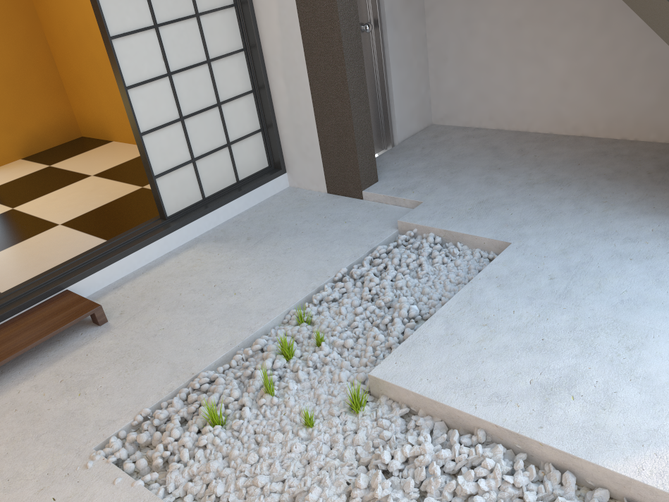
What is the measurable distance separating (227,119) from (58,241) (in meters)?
1.31

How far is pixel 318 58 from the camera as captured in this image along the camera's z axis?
3811 millimetres

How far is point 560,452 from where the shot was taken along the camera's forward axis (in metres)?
1.91

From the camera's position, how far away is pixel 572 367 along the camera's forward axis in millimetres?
2240

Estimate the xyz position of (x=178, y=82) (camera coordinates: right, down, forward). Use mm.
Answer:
(-925, -988, 3781)

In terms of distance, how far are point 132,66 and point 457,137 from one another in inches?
92.2

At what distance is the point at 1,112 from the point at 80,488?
4506mm

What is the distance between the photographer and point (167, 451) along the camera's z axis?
2.23 meters

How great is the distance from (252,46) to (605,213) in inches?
93.1

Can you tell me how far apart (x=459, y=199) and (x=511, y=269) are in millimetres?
894

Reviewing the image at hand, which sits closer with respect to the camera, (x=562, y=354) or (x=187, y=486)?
(x=187, y=486)

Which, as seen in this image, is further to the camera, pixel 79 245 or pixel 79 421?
pixel 79 245

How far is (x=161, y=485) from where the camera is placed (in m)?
2.16

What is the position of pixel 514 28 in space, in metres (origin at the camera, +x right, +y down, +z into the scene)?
(1.22, -1.49, 4.33)

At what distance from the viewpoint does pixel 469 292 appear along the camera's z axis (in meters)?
2.79

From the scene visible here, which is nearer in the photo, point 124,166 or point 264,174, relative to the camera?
point 264,174

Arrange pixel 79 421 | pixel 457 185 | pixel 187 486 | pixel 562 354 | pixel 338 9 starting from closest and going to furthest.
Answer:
pixel 187 486, pixel 562 354, pixel 79 421, pixel 338 9, pixel 457 185

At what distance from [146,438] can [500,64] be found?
352 centimetres

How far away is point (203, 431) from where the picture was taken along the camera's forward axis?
2306 mm

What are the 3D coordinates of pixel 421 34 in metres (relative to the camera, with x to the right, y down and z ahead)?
(0.64, -1.59, 4.74)

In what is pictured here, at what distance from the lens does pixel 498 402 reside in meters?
2.13

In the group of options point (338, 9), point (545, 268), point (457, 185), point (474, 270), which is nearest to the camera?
point (545, 268)

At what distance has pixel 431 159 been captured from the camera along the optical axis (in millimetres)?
4374
